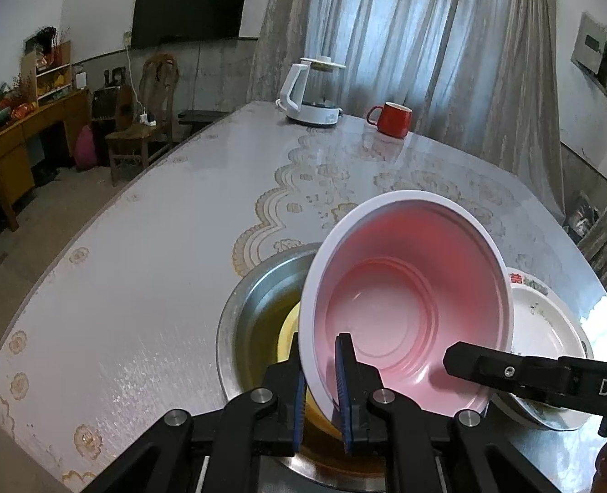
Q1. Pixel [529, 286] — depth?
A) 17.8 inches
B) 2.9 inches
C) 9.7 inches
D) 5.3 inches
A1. C

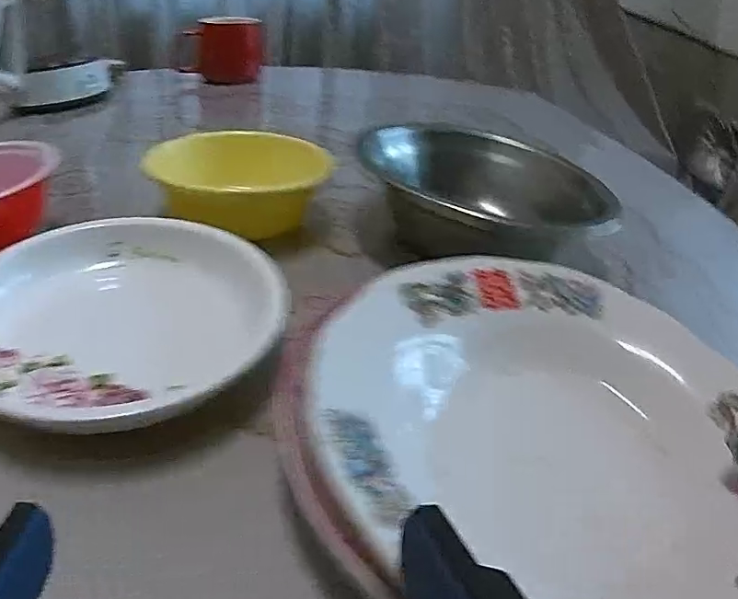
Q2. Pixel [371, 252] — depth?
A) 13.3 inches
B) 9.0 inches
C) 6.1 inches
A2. A

